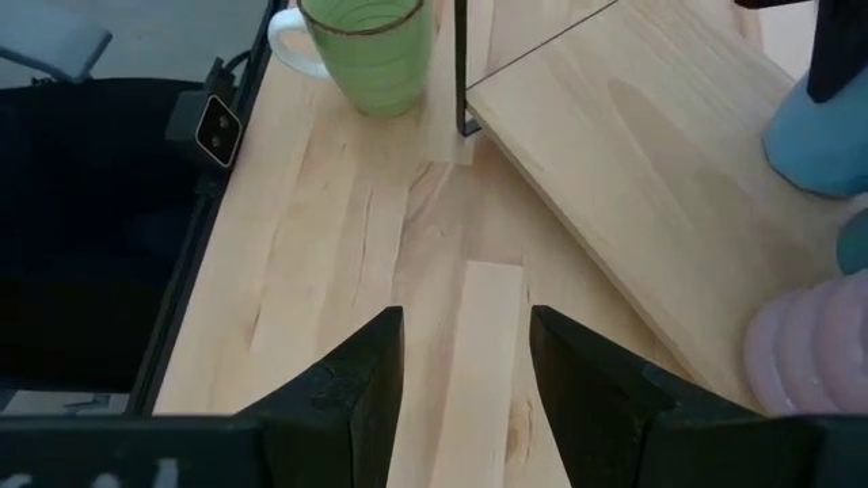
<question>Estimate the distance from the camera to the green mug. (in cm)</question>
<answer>roughly 28.6 centimeters</answer>
